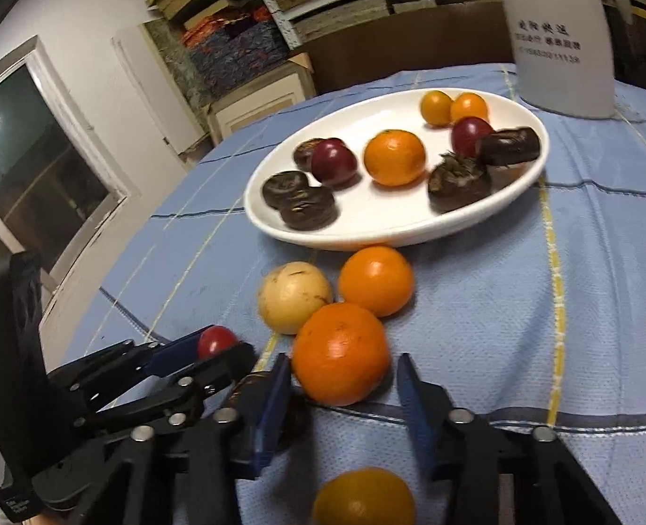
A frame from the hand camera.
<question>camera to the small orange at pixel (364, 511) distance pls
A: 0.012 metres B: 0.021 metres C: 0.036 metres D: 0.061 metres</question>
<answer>D</answer>
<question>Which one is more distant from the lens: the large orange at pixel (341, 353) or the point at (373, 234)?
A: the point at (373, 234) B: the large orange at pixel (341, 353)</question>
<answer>A</answer>
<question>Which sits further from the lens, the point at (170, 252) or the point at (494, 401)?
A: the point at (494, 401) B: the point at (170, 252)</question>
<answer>B</answer>
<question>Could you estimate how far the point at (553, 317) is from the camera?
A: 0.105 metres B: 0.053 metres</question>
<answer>A</answer>
